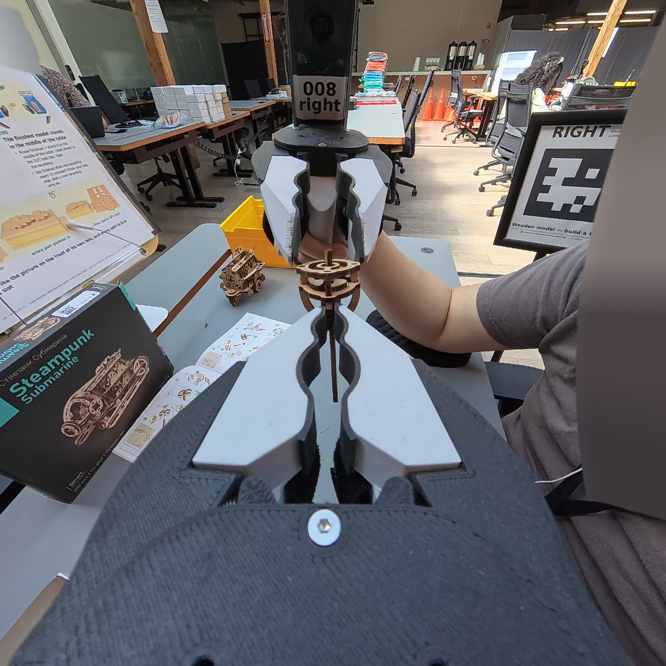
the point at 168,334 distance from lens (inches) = 20.4
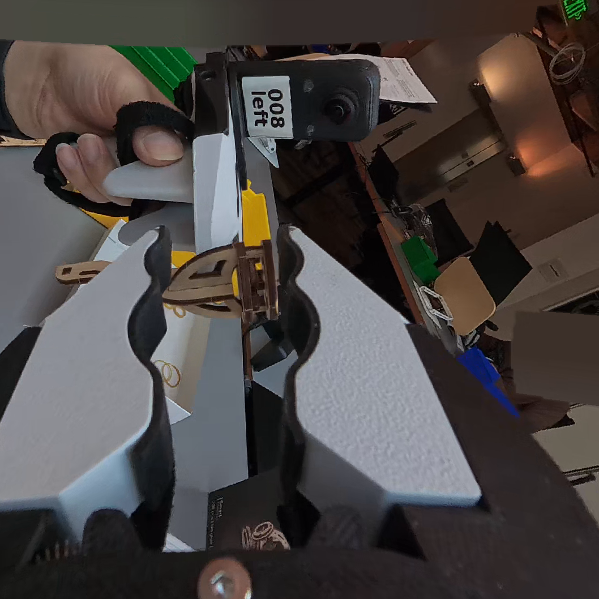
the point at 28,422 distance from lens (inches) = 2.7
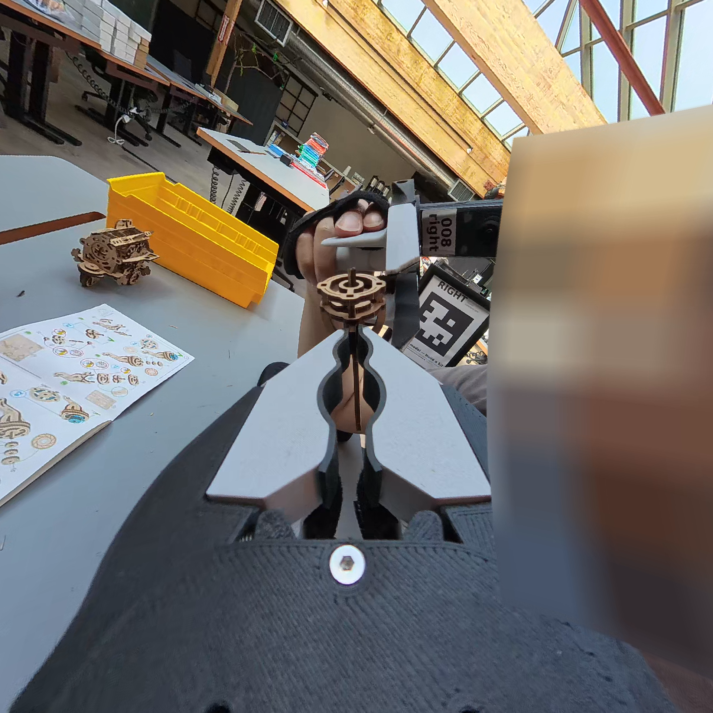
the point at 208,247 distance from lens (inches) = 21.8
